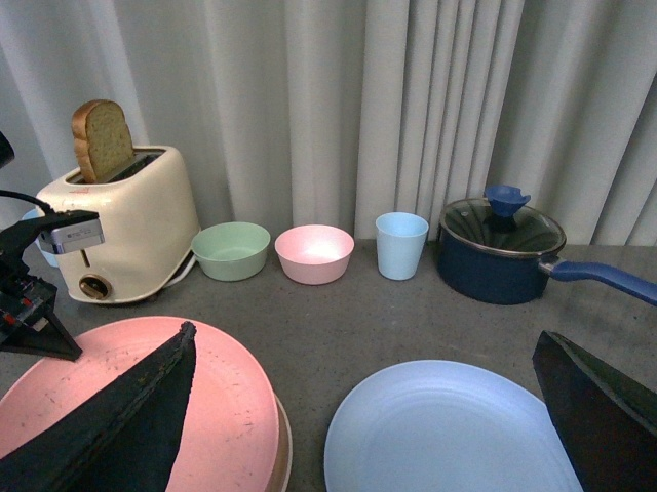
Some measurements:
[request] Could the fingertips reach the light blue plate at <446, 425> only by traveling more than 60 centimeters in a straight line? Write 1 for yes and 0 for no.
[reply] 0
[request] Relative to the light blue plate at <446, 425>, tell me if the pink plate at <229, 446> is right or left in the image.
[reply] Left.
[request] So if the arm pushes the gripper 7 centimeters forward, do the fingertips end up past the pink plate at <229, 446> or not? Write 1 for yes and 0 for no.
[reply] 0
